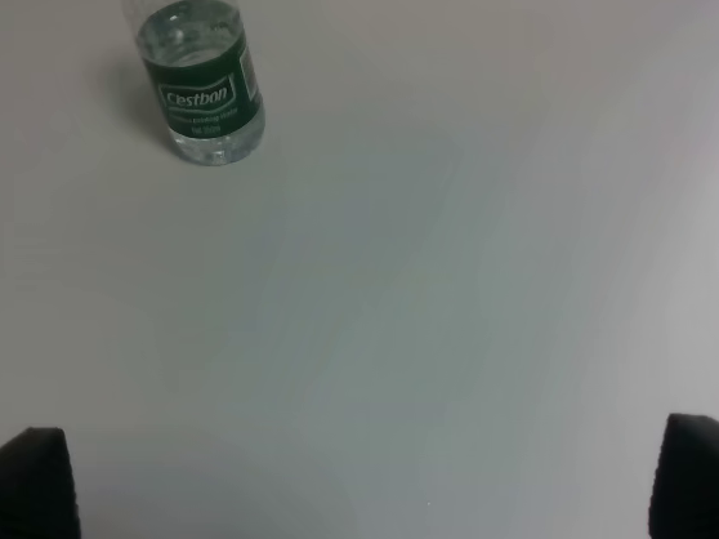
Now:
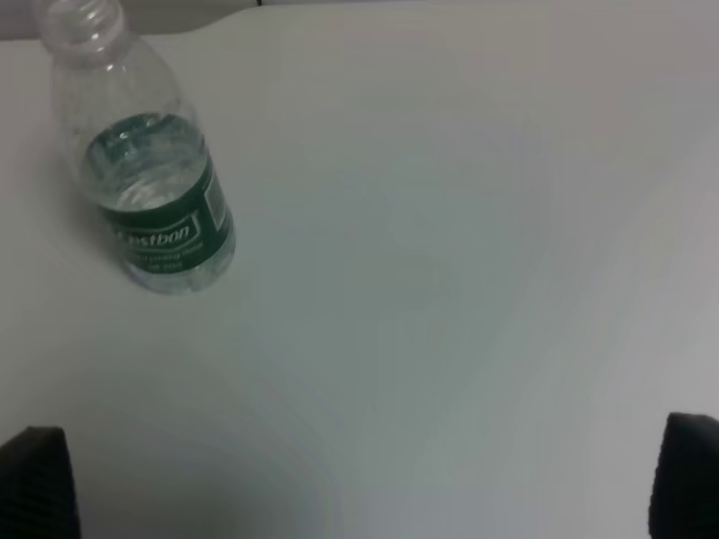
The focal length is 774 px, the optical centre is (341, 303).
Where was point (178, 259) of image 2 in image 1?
[217, 122]
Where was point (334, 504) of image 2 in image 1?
[349, 310]
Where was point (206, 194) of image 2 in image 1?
[241, 60]
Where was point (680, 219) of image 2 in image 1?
[649, 96]
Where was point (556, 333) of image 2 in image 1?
[540, 182]
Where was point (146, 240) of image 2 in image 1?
[190, 100]
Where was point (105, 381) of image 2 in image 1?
[153, 228]
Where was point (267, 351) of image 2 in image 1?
[291, 204]
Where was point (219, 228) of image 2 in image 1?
[252, 99]
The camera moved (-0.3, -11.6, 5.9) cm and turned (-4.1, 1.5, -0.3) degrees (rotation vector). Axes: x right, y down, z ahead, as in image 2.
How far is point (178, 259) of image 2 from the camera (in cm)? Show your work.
Same point in image 1: (217, 122)
Lens distortion: small
Without the rotation = (217, 122) rotated by (4.1, -1.5, 0.3) degrees = (195, 61)
Disparity in y = 61 - 259 = -198 px
Pixels from centre = 61 - 303 = -242 px
Depth = (focal length × move down - pixels from centre × move ahead) / disparity = (774 × (-11.6) - (-242) × 5.9) / (-198) = (-8978.4 - (-1427.8)) / (-198) = -7550.6 / (-198) = 38.1 cm
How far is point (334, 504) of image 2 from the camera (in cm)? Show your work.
Same point in image 1: (349, 310)
Lens distortion: small
Without the rotation = (349, 310) rotated by (4.1, -1.5, 0.3) degrees = (329, 255)
Disparity in y = 255 - 504 = -249 px
Pixels from centre = 255 - 303 = -48 px
Depth = (focal length × move down - pixels from centre × move ahead) / disparity = (774 × (-11.6) - (-48) × 5.9) / (-249) = (-8978.4 - (-283.2)) / (-249) = -8695.2 / (-249) = 34.9 cm
